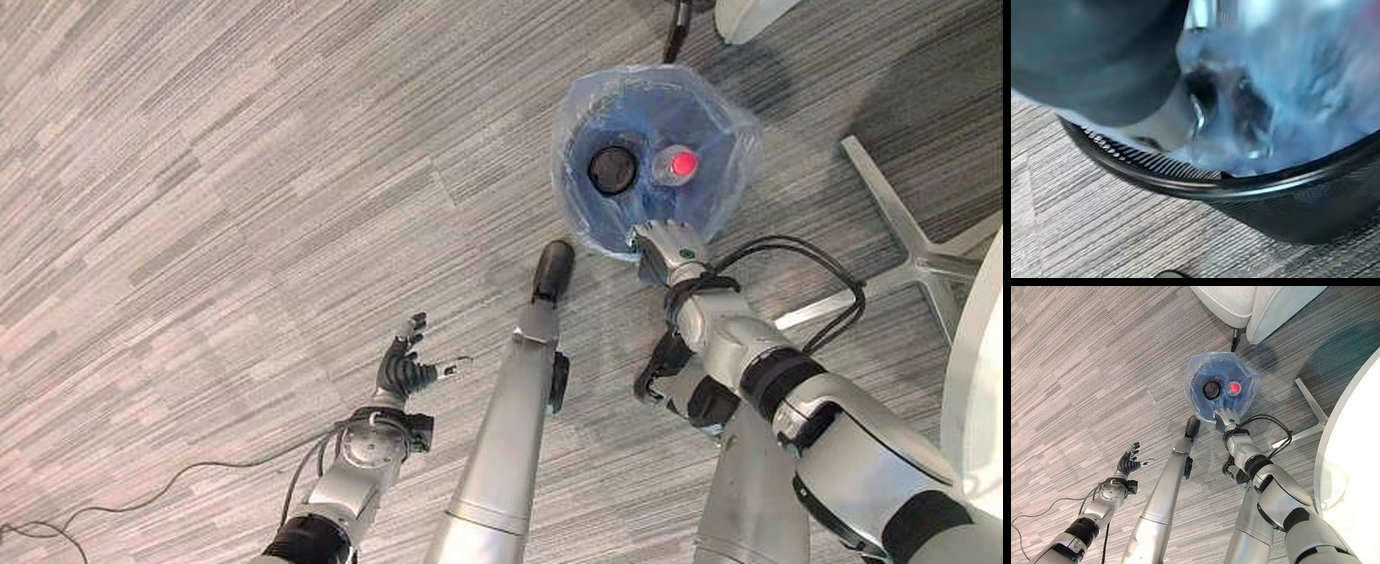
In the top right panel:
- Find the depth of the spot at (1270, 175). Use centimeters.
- Roughly 17.1 cm from the viewpoint.
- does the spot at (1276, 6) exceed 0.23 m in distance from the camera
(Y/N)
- N
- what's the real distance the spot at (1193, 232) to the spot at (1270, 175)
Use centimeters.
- The distance is about 28.0 cm.
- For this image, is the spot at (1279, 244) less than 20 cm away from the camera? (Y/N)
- N
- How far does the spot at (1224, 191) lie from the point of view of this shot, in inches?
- Maybe 6.9 in.
